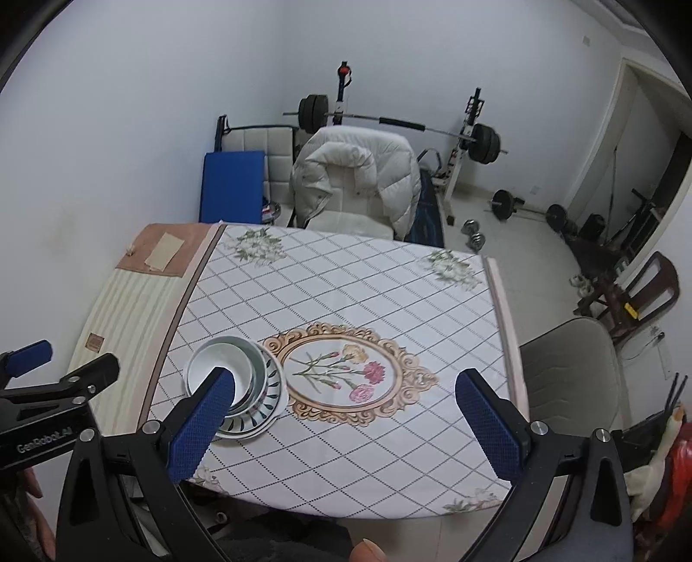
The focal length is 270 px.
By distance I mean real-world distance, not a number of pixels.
pixel (482, 183) distance from pixel (260, 279)	2314 mm.
farther from camera (pixel (435, 364) vs pixel (357, 250))	Pixel (357, 250).
pixel (321, 421) z distance from camera	438 mm.
pixel (260, 279) distance to camera	615 mm.
farther from camera (pixel (283, 282) vs pixel (333, 91))	Pixel (333, 91).
Distance (pixel (357, 250), pixel (283, 282))	211 mm.
